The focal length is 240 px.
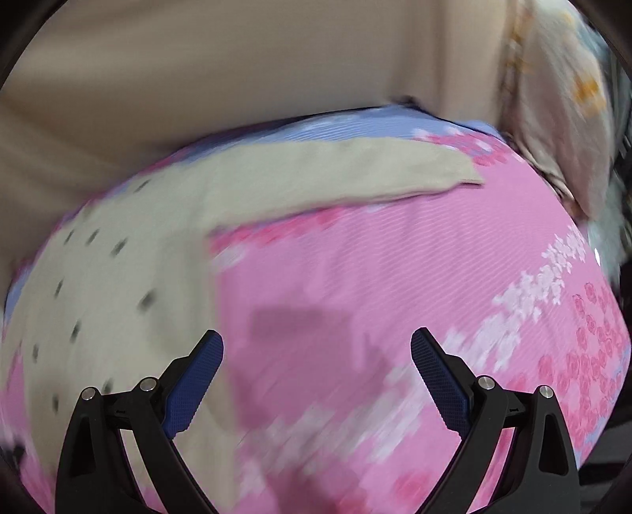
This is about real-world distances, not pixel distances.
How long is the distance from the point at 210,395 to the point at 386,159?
0.386m

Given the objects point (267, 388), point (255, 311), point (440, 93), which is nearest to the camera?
point (267, 388)

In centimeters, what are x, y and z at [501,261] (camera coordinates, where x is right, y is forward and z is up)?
(23.3, 24.5, 0.6)

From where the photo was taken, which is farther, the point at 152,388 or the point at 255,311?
the point at 255,311

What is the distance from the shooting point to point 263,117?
1.365ft

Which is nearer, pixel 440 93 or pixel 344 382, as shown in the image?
pixel 344 382

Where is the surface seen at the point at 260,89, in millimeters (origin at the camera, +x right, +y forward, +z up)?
(-101, 339, 309)

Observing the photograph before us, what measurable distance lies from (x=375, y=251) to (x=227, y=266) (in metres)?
0.163

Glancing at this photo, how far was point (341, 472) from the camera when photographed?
146 mm

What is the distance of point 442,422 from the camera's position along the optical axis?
16.2 cm

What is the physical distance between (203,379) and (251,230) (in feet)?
0.726

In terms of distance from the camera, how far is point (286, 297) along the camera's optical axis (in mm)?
237

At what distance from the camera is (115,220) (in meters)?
0.313

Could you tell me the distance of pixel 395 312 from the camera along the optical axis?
8.69 inches

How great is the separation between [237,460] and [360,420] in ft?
0.372

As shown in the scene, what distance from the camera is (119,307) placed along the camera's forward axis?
0.728 feet

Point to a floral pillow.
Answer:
[553, 99]

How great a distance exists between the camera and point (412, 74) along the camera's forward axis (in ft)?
1.149
